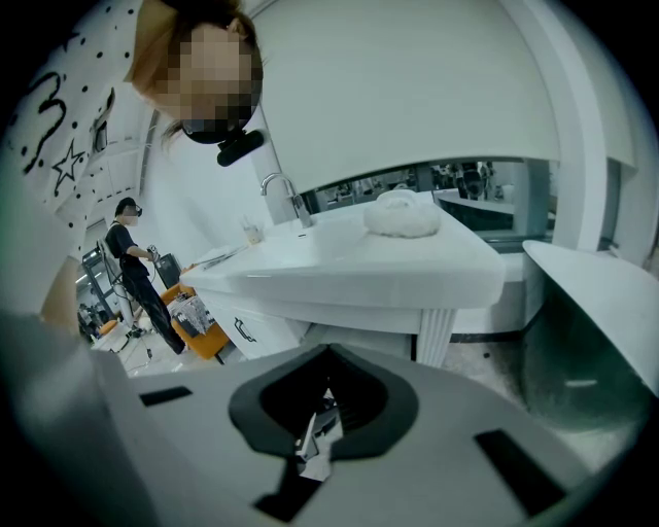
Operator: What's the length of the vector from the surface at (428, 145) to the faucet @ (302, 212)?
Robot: Just about 61.3 cm.
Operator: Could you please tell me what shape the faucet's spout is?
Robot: The spout is curved, arching over like a hook.
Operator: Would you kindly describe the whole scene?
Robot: A white washbasin counter with a metal faucet and a fluffy white item stands in a bright indoor space, beneath a large pale blind. A person wearing dark clothes and headgear stands in the background near something orange, while another person with a blurred face leans in from the top. Part of a grey and black gripper fills the bottom of the view.
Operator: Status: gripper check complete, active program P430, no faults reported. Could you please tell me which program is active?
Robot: Program P430
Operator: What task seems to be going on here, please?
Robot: Possibly tidying or cleaning a washbasin
